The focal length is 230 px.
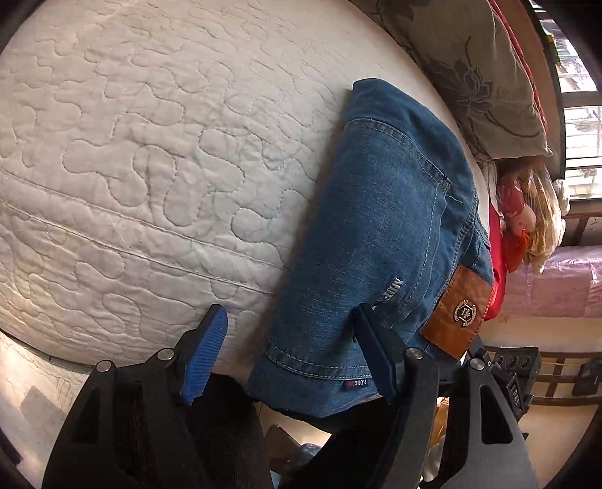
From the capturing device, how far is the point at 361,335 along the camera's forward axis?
0.10m

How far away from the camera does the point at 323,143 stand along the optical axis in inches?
5.81

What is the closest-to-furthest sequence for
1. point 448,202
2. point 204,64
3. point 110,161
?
1. point 110,161
2. point 204,64
3. point 448,202

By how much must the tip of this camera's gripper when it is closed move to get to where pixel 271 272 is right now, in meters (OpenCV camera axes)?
(-0.011, -0.020, 0.001)

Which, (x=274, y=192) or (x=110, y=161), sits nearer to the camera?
(x=110, y=161)

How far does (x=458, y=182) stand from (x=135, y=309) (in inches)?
9.38

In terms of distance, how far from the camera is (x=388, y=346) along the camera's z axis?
79 millimetres

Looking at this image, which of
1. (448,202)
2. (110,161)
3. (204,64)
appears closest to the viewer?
(110,161)

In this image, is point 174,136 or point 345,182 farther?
point 345,182

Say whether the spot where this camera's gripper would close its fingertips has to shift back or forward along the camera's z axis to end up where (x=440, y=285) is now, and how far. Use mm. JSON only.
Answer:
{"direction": "forward", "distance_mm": 25}

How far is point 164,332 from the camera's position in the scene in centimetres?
11.1

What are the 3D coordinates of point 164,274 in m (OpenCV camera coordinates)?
(-0.062, 0.014, 0.102)

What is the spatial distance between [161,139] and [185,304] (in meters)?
0.09

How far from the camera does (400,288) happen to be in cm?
12.9

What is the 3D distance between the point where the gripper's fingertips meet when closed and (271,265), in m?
0.03

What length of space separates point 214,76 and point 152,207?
86 mm

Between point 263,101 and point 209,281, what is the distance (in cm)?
11.2

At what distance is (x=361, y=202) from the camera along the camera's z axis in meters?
0.12

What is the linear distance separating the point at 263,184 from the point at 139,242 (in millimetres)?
72

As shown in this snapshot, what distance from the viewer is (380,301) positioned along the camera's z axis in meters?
0.13

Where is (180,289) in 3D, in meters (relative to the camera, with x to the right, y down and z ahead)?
(-0.057, 0.022, 0.109)

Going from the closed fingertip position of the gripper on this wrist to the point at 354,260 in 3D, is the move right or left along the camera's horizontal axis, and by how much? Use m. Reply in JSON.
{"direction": "right", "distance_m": 0.033}

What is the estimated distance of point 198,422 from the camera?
14.0cm

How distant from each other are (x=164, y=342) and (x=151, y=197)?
8.1 centimetres

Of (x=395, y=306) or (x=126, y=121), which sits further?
(x=395, y=306)

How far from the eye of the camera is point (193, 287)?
11.2 centimetres

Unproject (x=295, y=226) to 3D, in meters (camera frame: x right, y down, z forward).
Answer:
(0.003, -0.012, 0.137)
